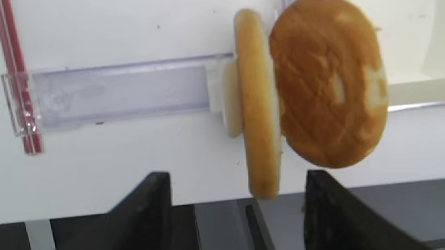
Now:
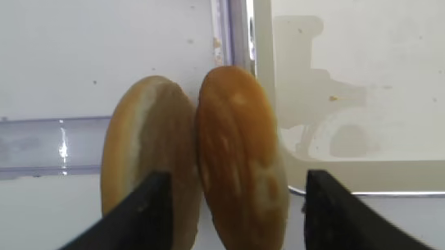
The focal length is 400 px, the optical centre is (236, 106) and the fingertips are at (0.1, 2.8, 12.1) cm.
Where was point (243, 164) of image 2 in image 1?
[352, 72]
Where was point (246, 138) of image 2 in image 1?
[357, 47]
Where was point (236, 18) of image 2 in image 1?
out of view
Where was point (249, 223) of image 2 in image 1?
[354, 122]
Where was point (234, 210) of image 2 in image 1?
[330, 118]
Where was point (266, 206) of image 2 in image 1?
[378, 103]
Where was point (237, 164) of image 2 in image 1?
[341, 75]
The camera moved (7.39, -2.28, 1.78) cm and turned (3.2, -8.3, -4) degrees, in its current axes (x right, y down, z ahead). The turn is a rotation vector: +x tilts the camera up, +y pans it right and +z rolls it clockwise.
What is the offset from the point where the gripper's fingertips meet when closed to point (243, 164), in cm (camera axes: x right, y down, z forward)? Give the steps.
In image 1: (352, 72)
Lens distortion: small
Corrected for the turn = (352, 72) rotated by (-3.2, 8.3, 4) degrees = (419, 104)
Parallax in x = 419 - 243 = 176 px
Pixels from centre = 419 - 236 = 183 px
Depth = (focal length * move right - pixels from centre * move ahead) / parallax = (400 * 7.39 - 183 * 1.78) / 176 = (2956 - 325.74) / 176 = 2630.26 / 176 = 14.9 cm
Right of the camera = (x - centre x) * depth / focal length = (243 - 236) * 14.9 / 400 = 0.3 cm
Down from the camera = (y - centre y) * depth / focal length = (164 - 106) * 14.9 / 400 = 2.2 cm
From the fingertips = (right, down, depth) - fingertips = (0.3, 2.2, 14.9) - (0.1, 2.8, 12.1) = (0.2, -0.6, 2.8) cm
Is that point where the fingertips would close? no
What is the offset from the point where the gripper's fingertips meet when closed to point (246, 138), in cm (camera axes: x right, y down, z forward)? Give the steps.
In image 1: (357, 47)
Lens distortion: small
Corrected for the turn = (357, 47) rotated by (-3.2, 8.3, 4) degrees = (426, 78)
Parallax in x = 426 - 246 = 180 px
Pixels from centre = 426 - 236 = 190 px
Depth = (focal length * move right - pixels from centre * move ahead) / parallax = (400 * 7.39 - 190 * 1.78) / 180 = (2956 - 338.2) / 180 = 2617.8 / 180 = 14.5 cm
Right of the camera = (x - centre x) * depth / focal length = (246 - 236) * 14.5 / 400 = 0.4 cm
Down from the camera = (y - centre y) * depth / focal length = (138 - 106) * 14.5 / 400 = 1.2 cm
From the fingertips = (right, down, depth) - fingertips = (0.4, 1.2, 14.5) - (0.1, 2.8, 12.1) = (0.3, -1.6, 2.4) cm
Is that point where the fingertips would close? no
